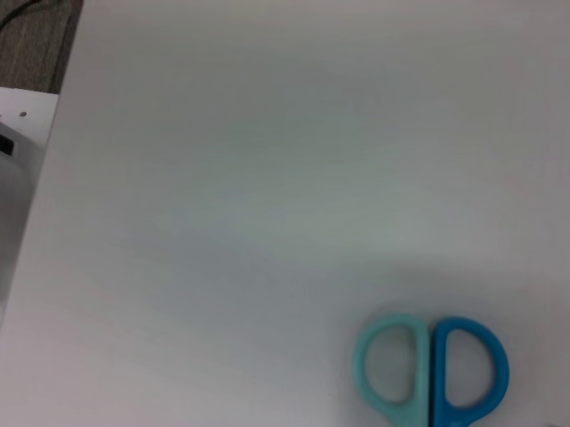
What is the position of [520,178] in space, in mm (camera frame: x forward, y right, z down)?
(199, 84, -13)

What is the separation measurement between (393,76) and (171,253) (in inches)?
4.26

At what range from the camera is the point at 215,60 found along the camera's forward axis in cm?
21.5

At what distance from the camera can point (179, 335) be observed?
0.20 metres

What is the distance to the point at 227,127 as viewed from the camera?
21.0cm

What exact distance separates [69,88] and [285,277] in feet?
0.38

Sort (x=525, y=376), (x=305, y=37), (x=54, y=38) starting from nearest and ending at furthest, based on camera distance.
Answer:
1. (x=525, y=376)
2. (x=305, y=37)
3. (x=54, y=38)

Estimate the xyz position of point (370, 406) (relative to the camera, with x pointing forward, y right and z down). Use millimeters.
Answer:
(187, 28, 66)

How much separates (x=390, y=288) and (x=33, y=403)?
0.441ft

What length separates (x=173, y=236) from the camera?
8.00 inches

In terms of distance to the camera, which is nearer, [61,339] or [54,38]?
[61,339]

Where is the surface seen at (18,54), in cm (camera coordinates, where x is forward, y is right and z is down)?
(110.1, -55.1, -32.4)

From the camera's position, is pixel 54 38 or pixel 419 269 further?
pixel 54 38

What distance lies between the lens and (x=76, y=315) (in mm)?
200

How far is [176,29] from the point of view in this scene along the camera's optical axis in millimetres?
219

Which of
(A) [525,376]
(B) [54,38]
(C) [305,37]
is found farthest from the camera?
(B) [54,38]

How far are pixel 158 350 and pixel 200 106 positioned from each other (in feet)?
0.31

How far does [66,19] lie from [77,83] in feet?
3.35

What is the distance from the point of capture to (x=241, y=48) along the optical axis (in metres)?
0.21

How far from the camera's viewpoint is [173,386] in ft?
0.63

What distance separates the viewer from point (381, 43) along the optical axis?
0.21m

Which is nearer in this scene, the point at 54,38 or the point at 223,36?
the point at 223,36

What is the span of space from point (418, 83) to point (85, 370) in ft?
0.54
